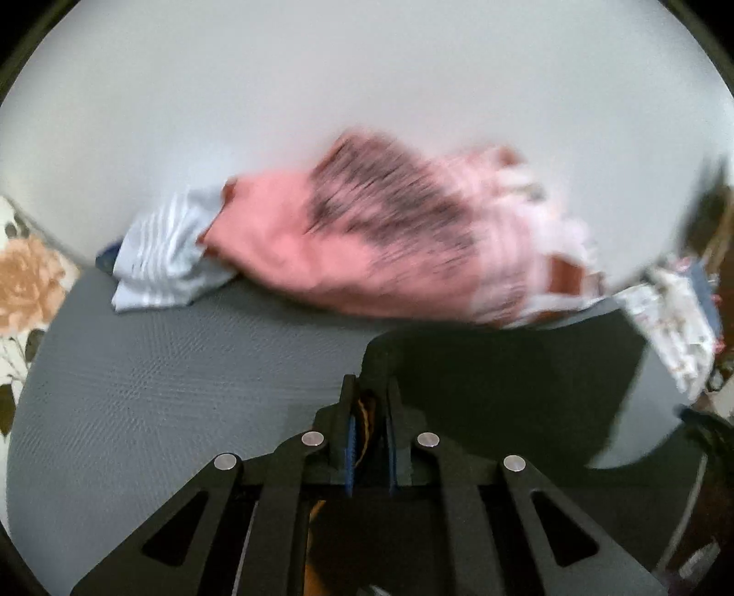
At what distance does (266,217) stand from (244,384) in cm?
14.7

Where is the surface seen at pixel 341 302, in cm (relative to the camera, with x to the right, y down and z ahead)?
(-2.4, -0.7, 26.1)

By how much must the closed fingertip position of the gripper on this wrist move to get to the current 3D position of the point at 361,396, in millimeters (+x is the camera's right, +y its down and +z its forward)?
(-2, 1, -17)

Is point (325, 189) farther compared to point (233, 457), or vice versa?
point (325, 189)

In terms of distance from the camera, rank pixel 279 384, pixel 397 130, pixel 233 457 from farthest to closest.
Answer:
pixel 397 130 > pixel 279 384 > pixel 233 457

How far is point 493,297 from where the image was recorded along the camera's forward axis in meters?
0.276

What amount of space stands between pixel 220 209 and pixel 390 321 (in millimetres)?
207

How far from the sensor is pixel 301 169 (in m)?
0.313

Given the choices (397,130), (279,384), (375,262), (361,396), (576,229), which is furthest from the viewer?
(576,229)

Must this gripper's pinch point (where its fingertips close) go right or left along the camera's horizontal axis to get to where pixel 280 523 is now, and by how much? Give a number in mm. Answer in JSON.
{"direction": "left", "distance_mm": 19}

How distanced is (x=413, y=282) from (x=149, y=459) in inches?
10.19

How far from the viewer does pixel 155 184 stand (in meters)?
0.260

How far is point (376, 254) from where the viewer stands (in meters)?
0.244

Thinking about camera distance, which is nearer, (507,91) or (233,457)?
(233,457)

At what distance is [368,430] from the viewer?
0.106 metres

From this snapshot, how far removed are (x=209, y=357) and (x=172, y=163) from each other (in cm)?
24.9

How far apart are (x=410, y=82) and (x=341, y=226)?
217mm

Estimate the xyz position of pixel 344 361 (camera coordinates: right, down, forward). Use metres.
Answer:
(-0.020, 0.045, 0.243)

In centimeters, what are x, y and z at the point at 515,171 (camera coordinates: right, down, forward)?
(20.8, -19.5, 32.3)

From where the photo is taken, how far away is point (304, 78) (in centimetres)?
23.2

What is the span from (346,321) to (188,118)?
30.4 centimetres

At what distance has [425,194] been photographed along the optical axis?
254mm

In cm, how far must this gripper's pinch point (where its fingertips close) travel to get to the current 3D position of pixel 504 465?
7.7

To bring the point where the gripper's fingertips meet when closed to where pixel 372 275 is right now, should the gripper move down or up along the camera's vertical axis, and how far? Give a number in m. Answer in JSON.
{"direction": "up", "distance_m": 0.064}

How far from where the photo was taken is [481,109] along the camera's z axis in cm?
29.8

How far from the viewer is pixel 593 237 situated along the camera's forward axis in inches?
21.16

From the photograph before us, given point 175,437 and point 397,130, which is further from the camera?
point 397,130
